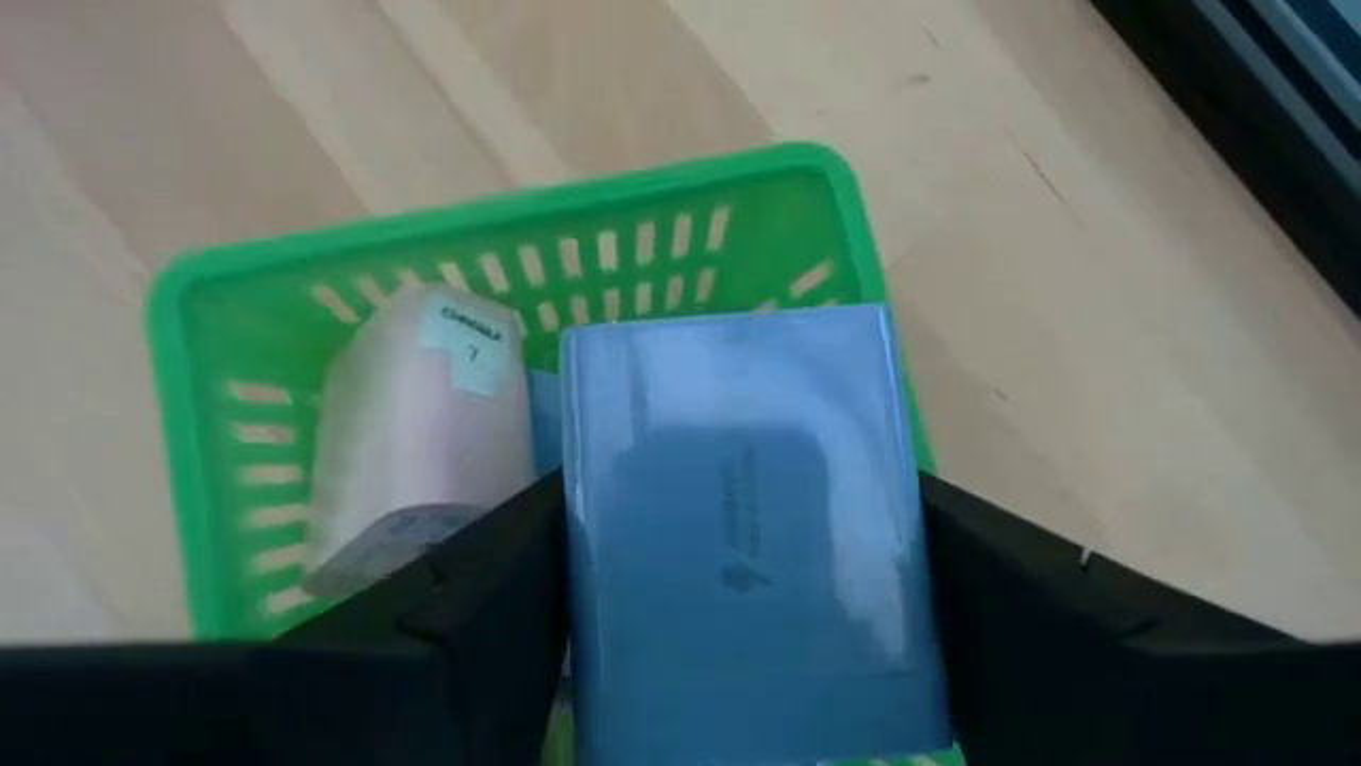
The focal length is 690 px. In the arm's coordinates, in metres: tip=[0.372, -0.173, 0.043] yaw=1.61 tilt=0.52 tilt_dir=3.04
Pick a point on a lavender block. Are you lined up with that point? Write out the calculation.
Lavender block: at (745, 530)
Spot straight below the gripper: (744, 495)
Gap right in the image ≈ -0.004 m
Gap up in the image ≈ -0.004 m
Image right, in the arm's axes = (cos(yaw), sin(yaw)) = (cos(1.61), sin(1.61)) = (-0.039, 0.999)
Image up, in the arm's axes = (-sin(yaw), cos(yaw)) = (-0.999, -0.039)
Move = gap right · image right + gap up · image up = -0.004 · (-0.039, 0.999) + (-0.004) · (-0.999, -0.039) = (0.004, -0.004) m
Goal = tip + move = (0.372, -0.173) + (0.004, -0.004) = (0.376, -0.177) m
Distance to move = √(0.004² + (-0.004)²) = 0.006 m
Lined up (within 0.02 m)? 0.006 < 0.02, so yes
